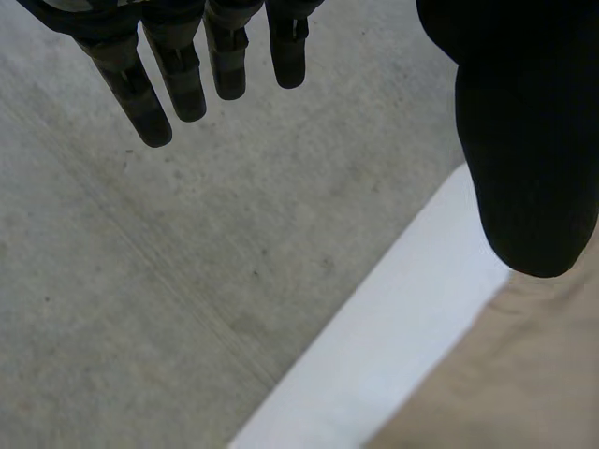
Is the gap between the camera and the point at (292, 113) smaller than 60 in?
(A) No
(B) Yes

(B)

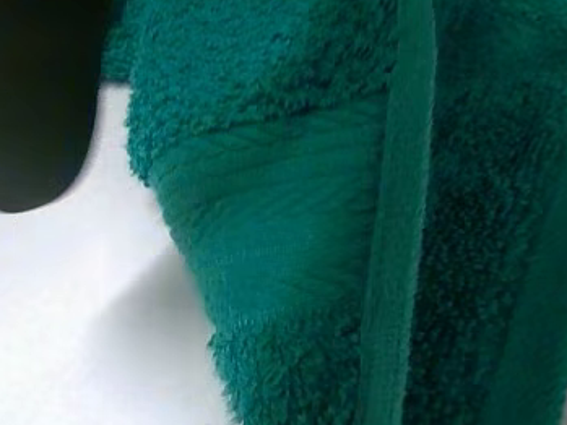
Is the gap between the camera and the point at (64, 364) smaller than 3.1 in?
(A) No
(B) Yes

(A)

